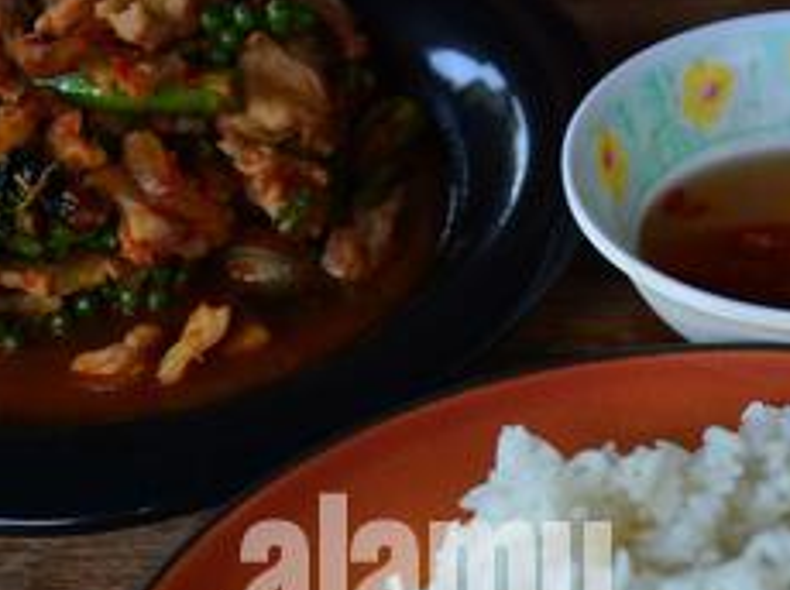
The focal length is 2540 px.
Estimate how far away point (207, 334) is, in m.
0.748
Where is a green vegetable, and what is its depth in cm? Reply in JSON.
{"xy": [142, 104], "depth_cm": 77.2}
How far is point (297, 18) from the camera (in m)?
0.795
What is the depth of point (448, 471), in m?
0.675
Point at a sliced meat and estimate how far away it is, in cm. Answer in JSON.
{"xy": [163, 204], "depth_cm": 76.4}
